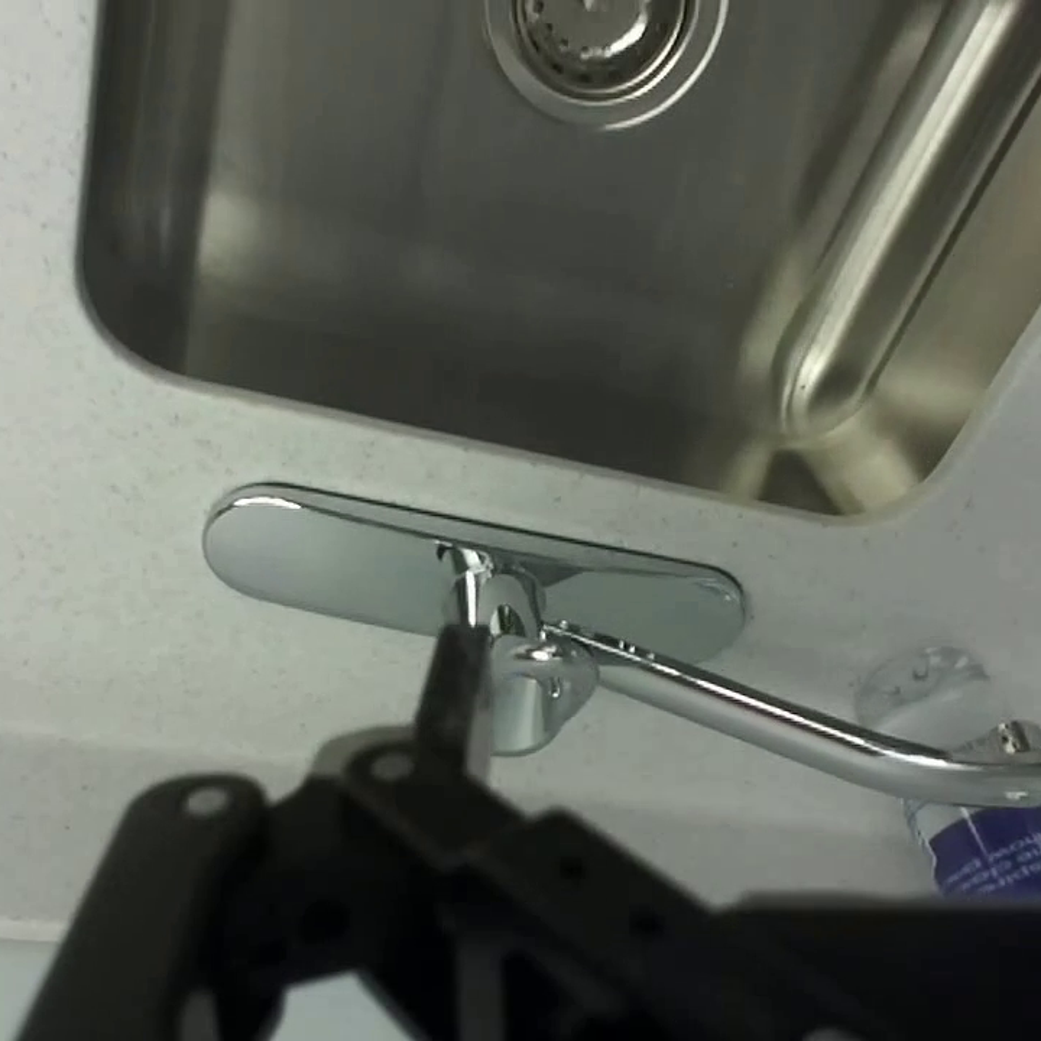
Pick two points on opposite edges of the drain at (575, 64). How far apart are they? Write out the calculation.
Physical span ≈ 10.2 cm
Opposite edges: (500, 64), (706, 64)
Span in pixels = 706 - 500 = 206 px
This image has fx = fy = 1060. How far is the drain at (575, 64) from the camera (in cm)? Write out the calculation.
Depth = focal length * physical span / span in pixels = 1060 * 10.2 / 206 = 52.5 cm
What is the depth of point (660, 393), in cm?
61.2
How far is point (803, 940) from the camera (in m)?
0.091
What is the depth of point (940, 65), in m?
0.518
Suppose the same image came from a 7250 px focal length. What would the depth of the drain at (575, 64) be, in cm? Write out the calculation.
Depth = focal length * physical span / span in pixels = 7250 * 10.2 / 206 = 359.0 cm
